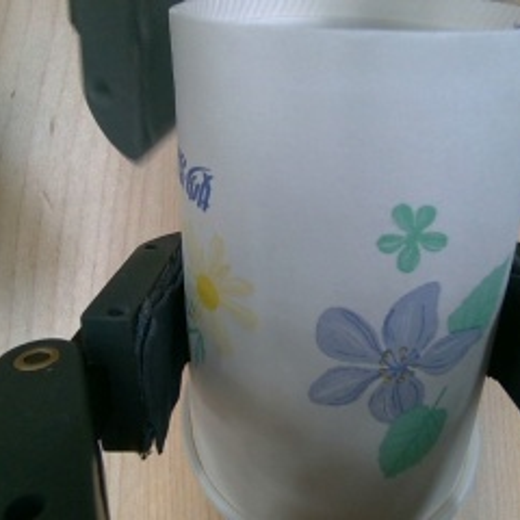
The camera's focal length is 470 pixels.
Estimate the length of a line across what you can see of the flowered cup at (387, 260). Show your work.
Actual span ≈ 4.4 cm
Edge pixels: (185, 260), (510, 260)
Span in the image = 510 − 185 = 325 px
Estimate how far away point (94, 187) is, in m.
0.162
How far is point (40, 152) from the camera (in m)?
0.160
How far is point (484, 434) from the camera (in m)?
0.171
